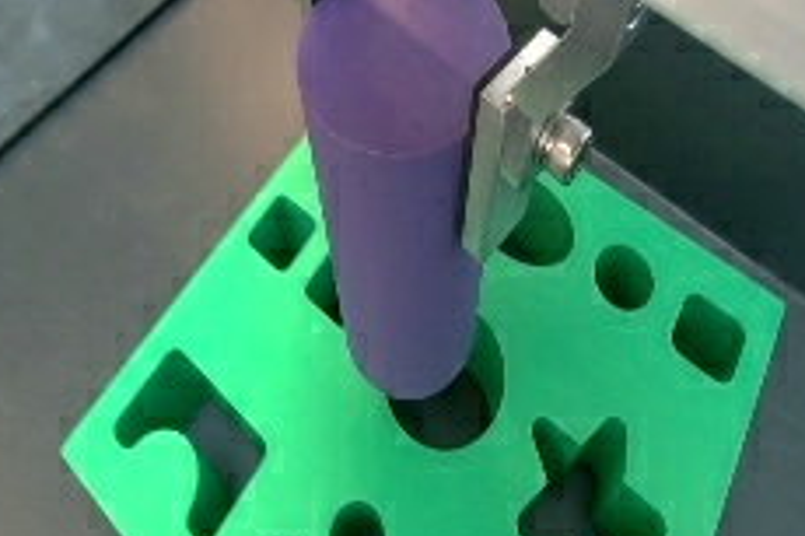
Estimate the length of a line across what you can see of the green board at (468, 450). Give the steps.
Actual span ~ 24.7 cm
Edges: (141, 346), (715, 529)
Span in pixels = sqrt((715 - 141)**2 + (529 - 346)**2) = 602 px
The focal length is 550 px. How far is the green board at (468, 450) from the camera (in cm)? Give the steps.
Distance = focal length * actual span / span in pixels = 550 * 24.7 / 602 = 22.6 cm
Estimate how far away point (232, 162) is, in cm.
35.6
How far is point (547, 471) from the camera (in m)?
0.252
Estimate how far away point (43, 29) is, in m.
0.381
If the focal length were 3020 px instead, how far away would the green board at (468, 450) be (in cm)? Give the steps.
Distance = focal length * actual span / span in pixels = 3020 * 24.7 / 602 = 123.9 cm
